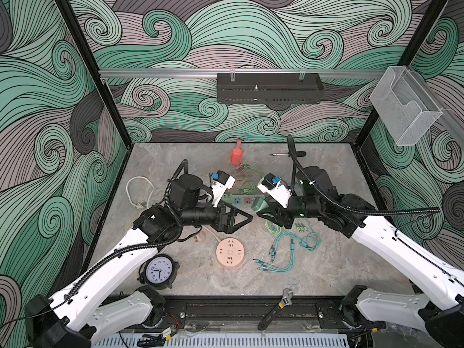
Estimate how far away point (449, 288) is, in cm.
39.7
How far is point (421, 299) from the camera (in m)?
0.50
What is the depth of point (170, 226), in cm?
51.0
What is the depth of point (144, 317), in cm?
62.5
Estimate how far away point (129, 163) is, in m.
1.16
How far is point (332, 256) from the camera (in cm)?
87.5
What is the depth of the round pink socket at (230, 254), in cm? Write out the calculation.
Actual size: about 10.6 cm
Edge pixels: (219, 243), (241, 264)
Size in the image = sqrt((241 - 219)^2 + (264 - 243)^2) = 30 px
Focal length: about 240 px
Distance from the camera = focal length * actual size / size in the image = 240 * 10.6 / 30 = 84.8 cm
